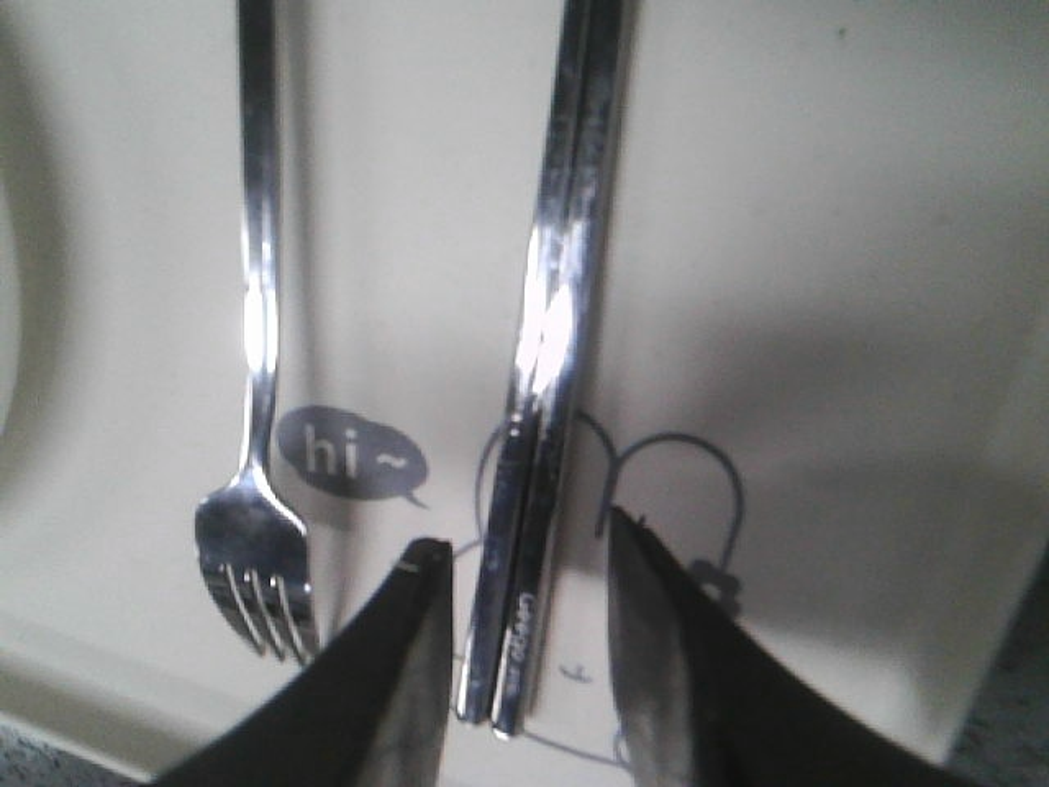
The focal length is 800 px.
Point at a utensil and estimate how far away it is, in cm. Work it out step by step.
Position in the image: (566, 238)
Opposite edges: (513, 360), (579, 371)
Size in the image = sqrt((579 - 513)^2 + (371 - 360)^2) = 67 px
Actual size ≈ 1.2 cm
Depth = focal length * actual size / size in the image = 800 * 1.2 / 67 = 14.3 cm
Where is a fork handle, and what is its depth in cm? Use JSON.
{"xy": [264, 172], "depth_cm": 14.3}
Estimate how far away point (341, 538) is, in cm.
16.2
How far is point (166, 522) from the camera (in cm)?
17.3
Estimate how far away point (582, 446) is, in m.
0.14
